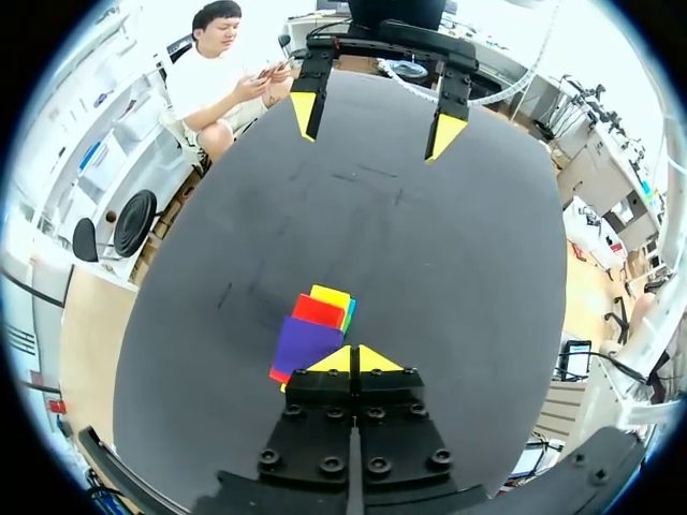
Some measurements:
Given 300 millimetres, is the purple cube near (304, 344) nearer the camera than that? Answer yes or no.
Yes

How far back from the lens is pixel (512, 357)? Roughly is fine. Don't use digits.
Two hundred thirty-two millimetres

In this image, is pixel (390, 190) over 500 millimetres away from the camera? Answer yes or no.
No

What depth does the camera see pixel (201, 230) at? Roughly is fine. Don't use digits.
Two hundred ninety-six millimetres

What distance separates pixel (404, 271) from the camera? Roughly is fine. Don't use digits.
Two hundred seventy-six millimetres

What's nearer the camera in this picture, pixel (263, 100) or pixel (448, 109)?
Pixel (448, 109)

camera to pixel (333, 348) distance pls
Roughly is fine. Don't use digits.
One hundred thirty millimetres

